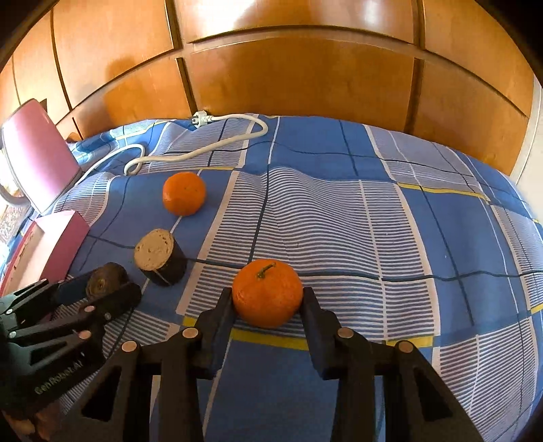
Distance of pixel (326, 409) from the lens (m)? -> Depth: 0.08 m.
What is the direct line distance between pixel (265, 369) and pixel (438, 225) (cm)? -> Roughly 18 cm in a straight line.
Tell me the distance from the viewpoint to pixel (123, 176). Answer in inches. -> It's roughly 8 in from the lens.
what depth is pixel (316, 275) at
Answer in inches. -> The camera is 5 in from pixel (316, 275).
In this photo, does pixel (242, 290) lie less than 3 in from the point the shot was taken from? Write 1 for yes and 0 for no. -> 0
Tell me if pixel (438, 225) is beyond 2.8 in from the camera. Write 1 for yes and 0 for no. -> 1
